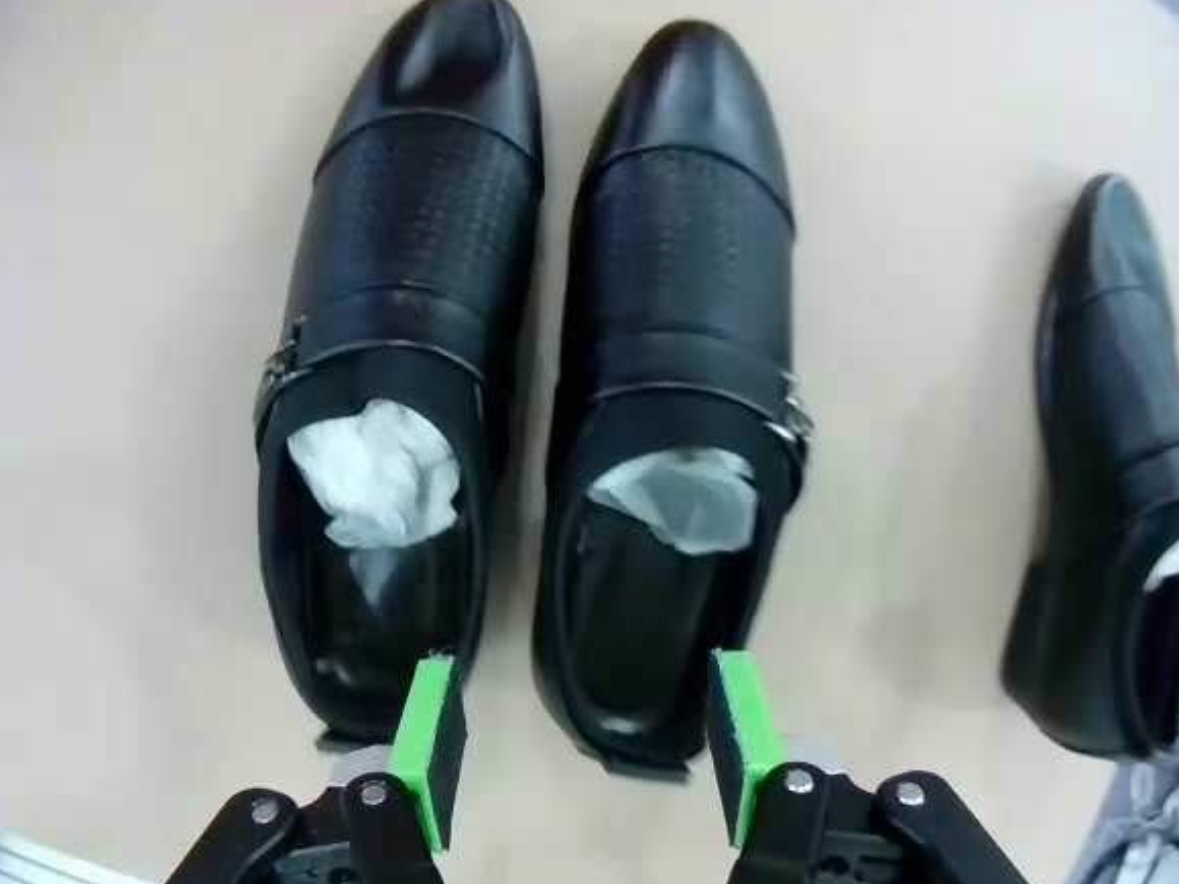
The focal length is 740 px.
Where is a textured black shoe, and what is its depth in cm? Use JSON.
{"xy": [673, 362], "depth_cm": 20.5}
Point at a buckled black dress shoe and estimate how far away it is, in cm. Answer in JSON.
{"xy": [1094, 663], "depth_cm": 24.9}
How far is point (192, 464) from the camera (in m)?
0.280
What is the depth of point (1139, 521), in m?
0.234
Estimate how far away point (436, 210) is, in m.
0.219
